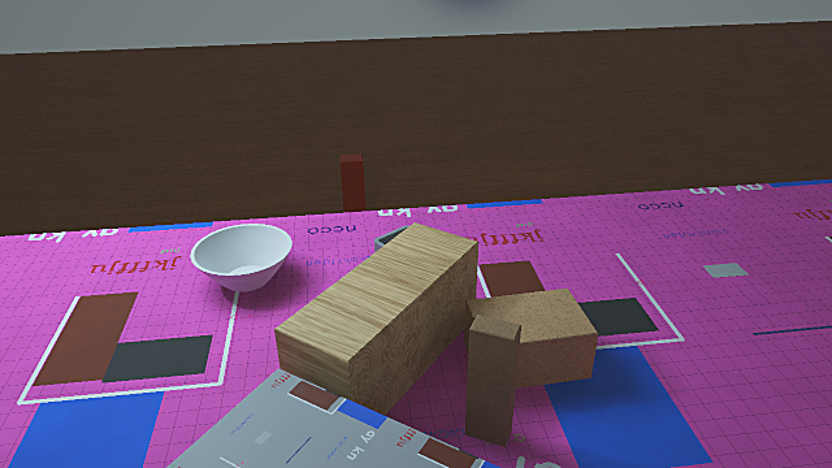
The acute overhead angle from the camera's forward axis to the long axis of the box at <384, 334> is 33 deg.
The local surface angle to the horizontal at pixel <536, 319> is 0 deg.
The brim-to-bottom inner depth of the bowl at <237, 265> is 3 centimetres.
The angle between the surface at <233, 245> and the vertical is 35 deg.
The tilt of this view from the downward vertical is 60 deg.
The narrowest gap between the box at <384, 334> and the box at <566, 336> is 1 centimetre.
